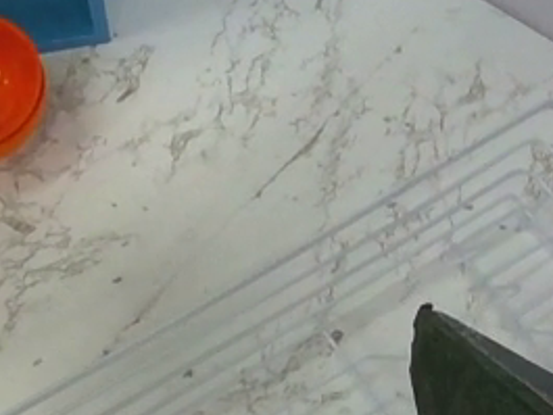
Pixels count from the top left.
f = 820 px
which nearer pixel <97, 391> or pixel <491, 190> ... pixel <97, 391>
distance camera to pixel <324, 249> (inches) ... 23.1
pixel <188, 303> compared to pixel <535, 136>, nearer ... pixel <188, 303>
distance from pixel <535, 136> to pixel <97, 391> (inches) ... 14.8
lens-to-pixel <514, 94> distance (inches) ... 26.1
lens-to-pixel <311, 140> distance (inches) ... 24.8
